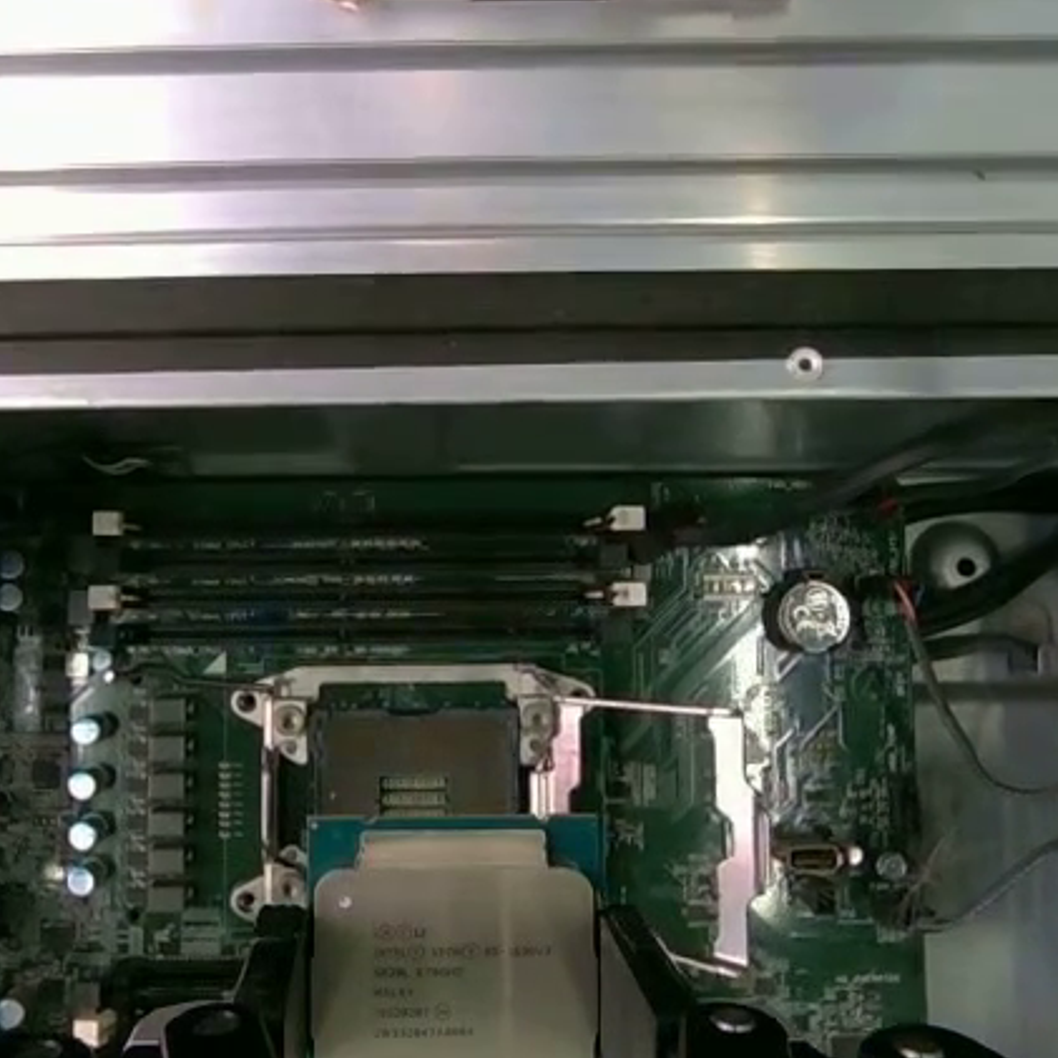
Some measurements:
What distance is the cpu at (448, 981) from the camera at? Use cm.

14.4 cm

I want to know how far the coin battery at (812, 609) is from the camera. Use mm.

280 mm

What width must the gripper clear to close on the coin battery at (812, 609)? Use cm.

2.4 cm

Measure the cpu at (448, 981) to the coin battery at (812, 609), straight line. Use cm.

17.8 cm

